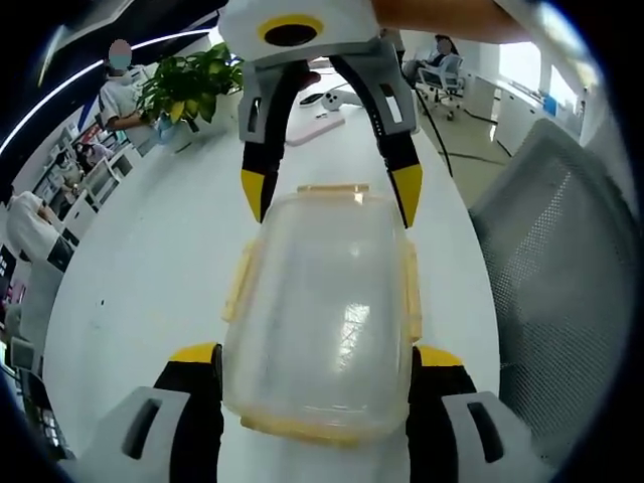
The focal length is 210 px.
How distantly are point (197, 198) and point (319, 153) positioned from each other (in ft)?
0.765

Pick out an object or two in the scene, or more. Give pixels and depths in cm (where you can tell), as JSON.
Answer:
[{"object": "grey mesh office chair", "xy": [564, 252]}, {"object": "clear plastic food container", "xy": [322, 302]}, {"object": "potted plant", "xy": [191, 86], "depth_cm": 34.8}, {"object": "white table", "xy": [151, 262], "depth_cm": 26.3}]

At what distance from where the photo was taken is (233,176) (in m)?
0.350

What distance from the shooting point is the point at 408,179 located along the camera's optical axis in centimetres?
11.7

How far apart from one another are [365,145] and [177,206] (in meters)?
0.368

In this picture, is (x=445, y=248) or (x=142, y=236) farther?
(x=142, y=236)

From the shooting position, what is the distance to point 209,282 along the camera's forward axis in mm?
223

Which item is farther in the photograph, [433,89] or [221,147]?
[433,89]

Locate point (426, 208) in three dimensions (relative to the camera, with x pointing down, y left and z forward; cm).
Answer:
(-4.9, -13.3, 23.9)

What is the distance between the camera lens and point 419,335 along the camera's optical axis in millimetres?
99

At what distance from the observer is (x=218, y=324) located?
0.191m

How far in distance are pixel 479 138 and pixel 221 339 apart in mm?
3006

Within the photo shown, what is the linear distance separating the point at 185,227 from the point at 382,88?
1.065ft

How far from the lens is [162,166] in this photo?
0.517 metres

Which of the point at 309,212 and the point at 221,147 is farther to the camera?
the point at 221,147

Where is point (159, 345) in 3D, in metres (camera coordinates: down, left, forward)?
(0.116, 0.191, 0.181)

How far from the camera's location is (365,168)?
0.299 metres

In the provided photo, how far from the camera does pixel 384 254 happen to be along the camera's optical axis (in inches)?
6.75
